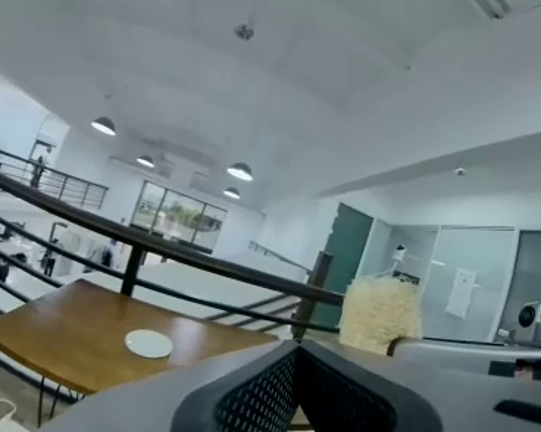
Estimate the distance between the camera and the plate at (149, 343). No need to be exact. 0.7 meters
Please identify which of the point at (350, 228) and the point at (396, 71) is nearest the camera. the point at (396, 71)
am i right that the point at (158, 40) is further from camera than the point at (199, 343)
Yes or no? yes
